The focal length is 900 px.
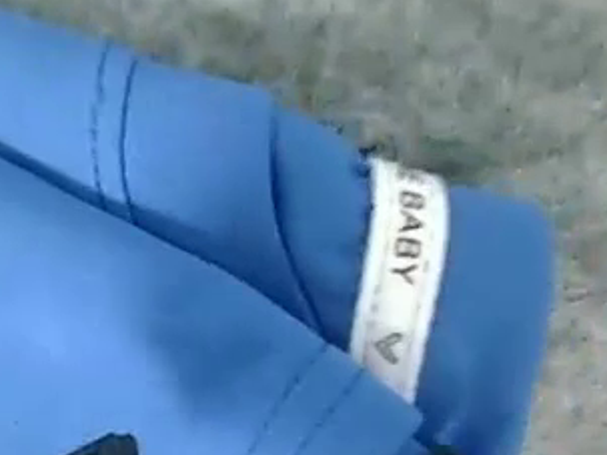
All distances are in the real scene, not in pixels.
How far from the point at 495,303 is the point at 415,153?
0.029 m

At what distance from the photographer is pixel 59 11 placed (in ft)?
0.453

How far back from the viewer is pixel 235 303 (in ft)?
0.406

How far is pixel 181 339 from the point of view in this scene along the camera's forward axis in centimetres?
12.3

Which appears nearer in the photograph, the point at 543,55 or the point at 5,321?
the point at 5,321

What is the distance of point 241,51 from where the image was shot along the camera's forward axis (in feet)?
0.466

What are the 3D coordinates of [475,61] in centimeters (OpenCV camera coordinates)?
(2.6, -2.5, 14.5)

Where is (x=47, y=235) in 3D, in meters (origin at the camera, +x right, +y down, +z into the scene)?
(-0.035, 0.001, 0.121)

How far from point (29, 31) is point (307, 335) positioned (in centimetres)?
5.6

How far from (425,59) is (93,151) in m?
0.054

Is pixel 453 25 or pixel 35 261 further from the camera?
pixel 453 25

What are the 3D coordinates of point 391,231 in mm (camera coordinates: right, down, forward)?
(12, 1, 129)

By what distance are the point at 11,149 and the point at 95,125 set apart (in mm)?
12

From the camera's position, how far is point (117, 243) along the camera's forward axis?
0.400 feet

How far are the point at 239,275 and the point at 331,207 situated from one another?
0.63 inches

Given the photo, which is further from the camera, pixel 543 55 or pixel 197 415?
pixel 543 55

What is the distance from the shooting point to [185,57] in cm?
14.2

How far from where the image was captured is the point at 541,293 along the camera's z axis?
0.135 metres

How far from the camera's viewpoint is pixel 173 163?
12.2 centimetres

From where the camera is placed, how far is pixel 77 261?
12.1 cm

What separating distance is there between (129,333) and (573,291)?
0.079 meters
